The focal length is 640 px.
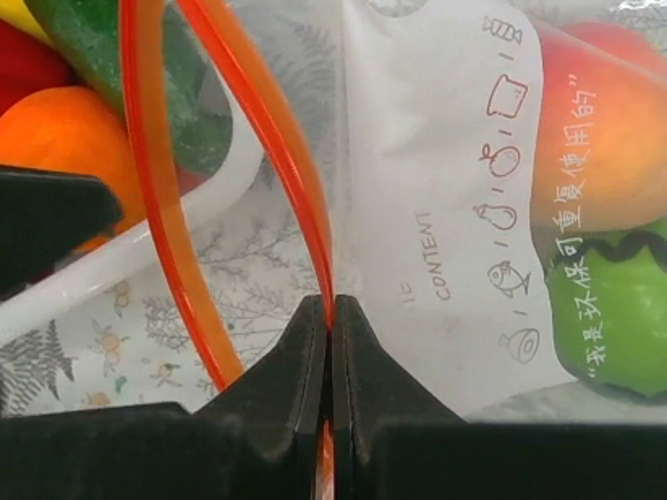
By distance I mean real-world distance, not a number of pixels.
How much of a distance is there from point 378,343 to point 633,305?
0.158 metres

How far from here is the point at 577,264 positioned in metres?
0.241

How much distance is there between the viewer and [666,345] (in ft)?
0.756

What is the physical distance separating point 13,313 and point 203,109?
0.133m

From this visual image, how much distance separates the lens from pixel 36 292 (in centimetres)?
28.8

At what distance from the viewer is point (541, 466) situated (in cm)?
3.2

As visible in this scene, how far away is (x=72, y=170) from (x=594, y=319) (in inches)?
8.58

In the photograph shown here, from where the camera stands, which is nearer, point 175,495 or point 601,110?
point 175,495

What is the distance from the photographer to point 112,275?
275mm

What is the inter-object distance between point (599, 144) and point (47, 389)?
1.230ft

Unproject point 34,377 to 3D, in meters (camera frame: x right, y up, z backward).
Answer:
(-0.201, -0.086, -0.429)

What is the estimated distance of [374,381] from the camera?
0.305ft

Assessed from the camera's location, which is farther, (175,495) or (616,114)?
(616,114)

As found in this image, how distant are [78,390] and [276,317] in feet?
0.502

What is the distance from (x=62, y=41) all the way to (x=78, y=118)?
0.036 metres

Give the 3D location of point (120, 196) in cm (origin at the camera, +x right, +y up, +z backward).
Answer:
(-9.3, 2.4, -27.9)

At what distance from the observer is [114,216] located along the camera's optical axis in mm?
169

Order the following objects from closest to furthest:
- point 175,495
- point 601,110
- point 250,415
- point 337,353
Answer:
point 175,495 → point 250,415 → point 337,353 → point 601,110

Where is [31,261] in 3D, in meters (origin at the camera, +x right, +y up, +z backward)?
(-0.077, -0.003, -0.162)

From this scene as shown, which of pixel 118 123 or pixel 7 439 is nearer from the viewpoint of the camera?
pixel 7 439

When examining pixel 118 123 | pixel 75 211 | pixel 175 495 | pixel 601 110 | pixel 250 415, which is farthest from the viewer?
pixel 118 123

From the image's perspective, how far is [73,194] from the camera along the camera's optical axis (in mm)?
159

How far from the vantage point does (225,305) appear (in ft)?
1.232
